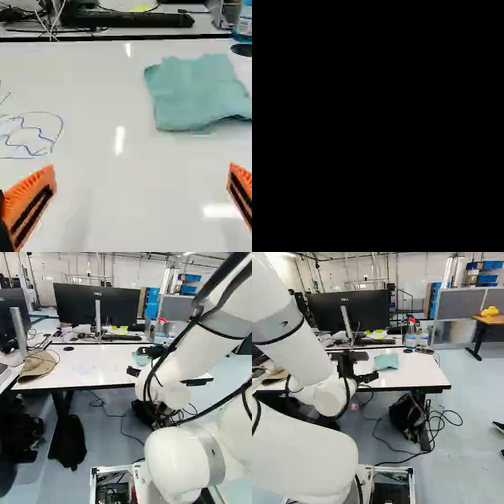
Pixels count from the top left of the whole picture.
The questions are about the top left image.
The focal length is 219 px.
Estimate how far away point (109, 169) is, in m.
0.294
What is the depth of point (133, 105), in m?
0.407
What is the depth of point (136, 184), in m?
0.277
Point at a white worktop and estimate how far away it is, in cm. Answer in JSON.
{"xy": [112, 211], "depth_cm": 25.0}
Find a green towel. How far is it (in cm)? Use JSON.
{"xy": [201, 92], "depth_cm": 40.3}
